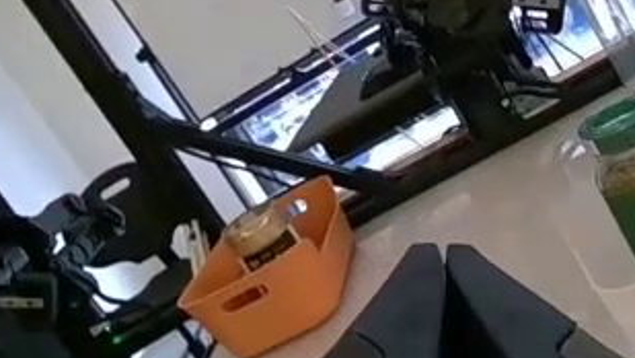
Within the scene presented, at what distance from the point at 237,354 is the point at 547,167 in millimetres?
342

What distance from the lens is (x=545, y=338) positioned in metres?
0.07

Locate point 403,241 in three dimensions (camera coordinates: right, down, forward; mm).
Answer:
(89, 63, 678)

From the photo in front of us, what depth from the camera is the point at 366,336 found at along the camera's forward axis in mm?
74

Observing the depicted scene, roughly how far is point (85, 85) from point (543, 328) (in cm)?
77.1

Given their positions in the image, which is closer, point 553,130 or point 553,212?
point 553,212

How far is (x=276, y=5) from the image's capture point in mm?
3425

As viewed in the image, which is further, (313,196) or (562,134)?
(313,196)

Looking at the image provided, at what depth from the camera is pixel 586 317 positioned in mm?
395

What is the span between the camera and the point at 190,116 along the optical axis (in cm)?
367.7

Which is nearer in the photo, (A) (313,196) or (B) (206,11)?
(A) (313,196)

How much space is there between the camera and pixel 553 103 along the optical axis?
0.72m

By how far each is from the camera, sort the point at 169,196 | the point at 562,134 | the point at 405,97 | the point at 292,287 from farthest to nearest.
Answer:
the point at 405,97 → the point at 169,196 → the point at 562,134 → the point at 292,287

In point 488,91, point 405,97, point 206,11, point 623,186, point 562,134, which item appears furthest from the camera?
point 206,11

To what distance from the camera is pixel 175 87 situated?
11.879 feet

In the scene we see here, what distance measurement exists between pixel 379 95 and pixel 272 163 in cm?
39.2

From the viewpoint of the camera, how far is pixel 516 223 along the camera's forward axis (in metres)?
0.56

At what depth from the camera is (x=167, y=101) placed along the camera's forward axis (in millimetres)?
3716

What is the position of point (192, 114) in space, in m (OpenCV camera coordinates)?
(-0.659, -0.350, 3.676)

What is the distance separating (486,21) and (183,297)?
37.1cm

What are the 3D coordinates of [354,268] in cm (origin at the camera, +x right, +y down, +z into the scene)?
(4.0, 9.1, 69.0)

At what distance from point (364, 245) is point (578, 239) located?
290mm

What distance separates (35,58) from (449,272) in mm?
4000
